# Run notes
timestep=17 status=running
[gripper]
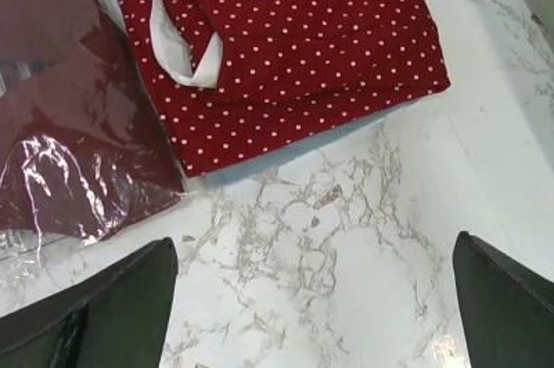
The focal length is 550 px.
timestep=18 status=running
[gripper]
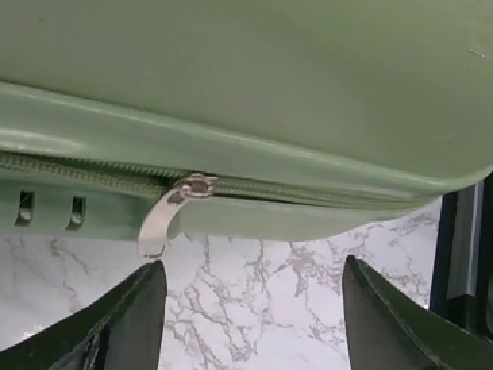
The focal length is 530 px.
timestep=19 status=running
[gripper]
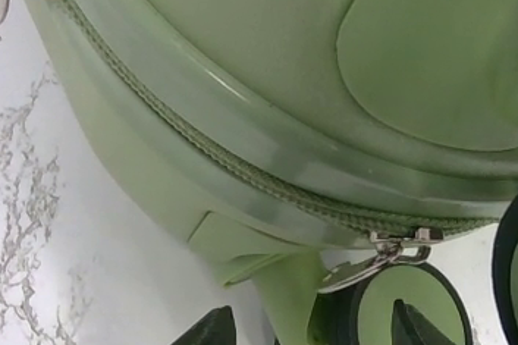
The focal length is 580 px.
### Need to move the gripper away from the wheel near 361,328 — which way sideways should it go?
left

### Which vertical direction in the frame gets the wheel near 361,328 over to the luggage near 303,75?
up

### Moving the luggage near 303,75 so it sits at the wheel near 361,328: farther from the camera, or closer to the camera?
farther

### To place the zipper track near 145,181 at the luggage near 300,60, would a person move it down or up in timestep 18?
up

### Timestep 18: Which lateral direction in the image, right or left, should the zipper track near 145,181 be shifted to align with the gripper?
right

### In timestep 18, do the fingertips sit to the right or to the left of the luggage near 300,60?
left

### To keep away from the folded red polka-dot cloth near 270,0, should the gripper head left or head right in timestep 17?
right

